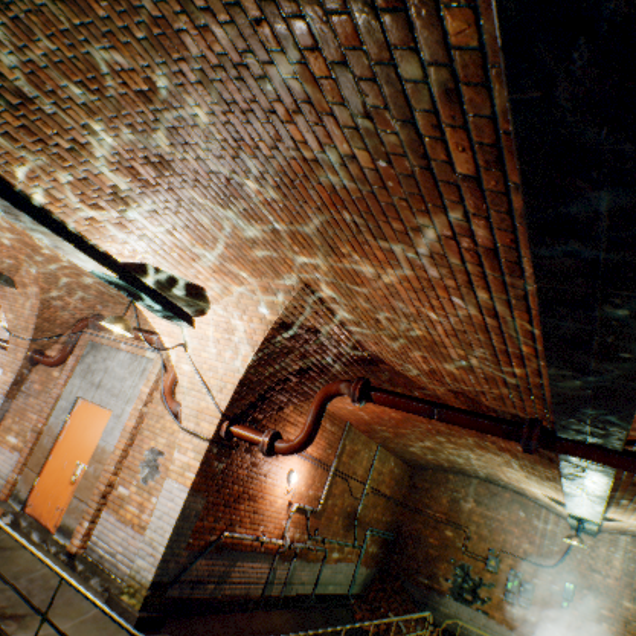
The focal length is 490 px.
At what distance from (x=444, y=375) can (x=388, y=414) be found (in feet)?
12.8

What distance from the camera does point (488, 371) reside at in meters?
5.03

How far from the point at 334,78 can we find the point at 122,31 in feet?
4.16

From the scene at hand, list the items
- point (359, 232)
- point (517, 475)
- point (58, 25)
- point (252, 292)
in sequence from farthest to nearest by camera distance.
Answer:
point (517, 475), point (252, 292), point (359, 232), point (58, 25)

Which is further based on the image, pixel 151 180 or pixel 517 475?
pixel 517 475

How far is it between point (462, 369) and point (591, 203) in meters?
3.71

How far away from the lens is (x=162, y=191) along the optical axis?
13.5ft

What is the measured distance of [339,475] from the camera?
36.7ft

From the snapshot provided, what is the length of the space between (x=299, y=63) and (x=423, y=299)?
238 centimetres

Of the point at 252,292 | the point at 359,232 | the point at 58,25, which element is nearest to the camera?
the point at 58,25

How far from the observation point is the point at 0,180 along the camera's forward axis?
4288 millimetres

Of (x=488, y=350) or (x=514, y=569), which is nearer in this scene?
(x=488, y=350)

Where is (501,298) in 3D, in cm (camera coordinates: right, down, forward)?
(119, -13, 335)

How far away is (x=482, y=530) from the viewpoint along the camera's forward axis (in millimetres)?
14216

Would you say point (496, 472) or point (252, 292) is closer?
point (252, 292)

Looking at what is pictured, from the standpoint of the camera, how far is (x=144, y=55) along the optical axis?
2677mm

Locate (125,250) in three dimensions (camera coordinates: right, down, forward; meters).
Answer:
(-2.14, -0.74, 5.22)

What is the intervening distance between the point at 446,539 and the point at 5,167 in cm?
1444

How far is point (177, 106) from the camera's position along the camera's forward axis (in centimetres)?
300

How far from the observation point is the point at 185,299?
20.4ft

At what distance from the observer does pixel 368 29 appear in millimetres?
1865

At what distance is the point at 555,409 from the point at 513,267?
2.13 meters

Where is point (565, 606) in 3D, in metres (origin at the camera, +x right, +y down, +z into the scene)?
(6.05, 7.16, 12.67)
